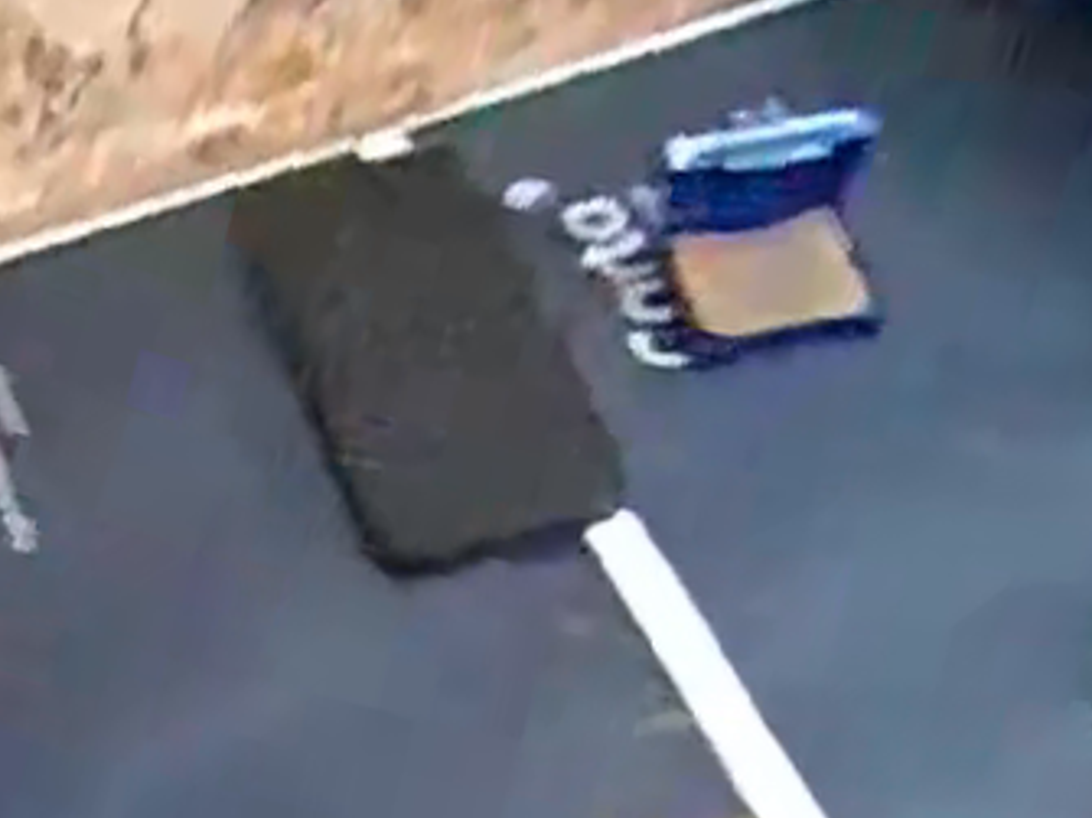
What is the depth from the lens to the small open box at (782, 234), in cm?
68.3
